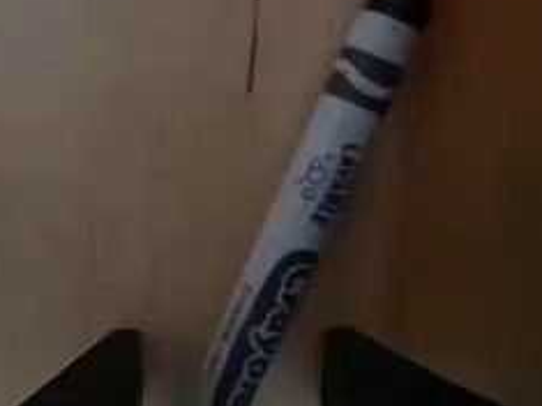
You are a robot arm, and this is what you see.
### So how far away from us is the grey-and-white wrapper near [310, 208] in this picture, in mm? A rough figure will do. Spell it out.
ninety-five millimetres

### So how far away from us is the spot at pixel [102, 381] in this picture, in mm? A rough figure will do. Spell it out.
eighty-one millimetres

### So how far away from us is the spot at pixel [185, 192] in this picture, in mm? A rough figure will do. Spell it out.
ninety-seven millimetres

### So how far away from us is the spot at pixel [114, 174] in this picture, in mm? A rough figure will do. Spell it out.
ninety-six millimetres

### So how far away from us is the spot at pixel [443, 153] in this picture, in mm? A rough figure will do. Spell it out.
one hundred one millimetres

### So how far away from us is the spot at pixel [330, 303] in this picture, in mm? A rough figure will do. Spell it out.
one hundred three millimetres

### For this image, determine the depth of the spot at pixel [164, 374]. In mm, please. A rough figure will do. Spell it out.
one hundred two millimetres

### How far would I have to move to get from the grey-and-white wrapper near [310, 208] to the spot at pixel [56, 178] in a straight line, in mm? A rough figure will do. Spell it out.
thirty-three millimetres

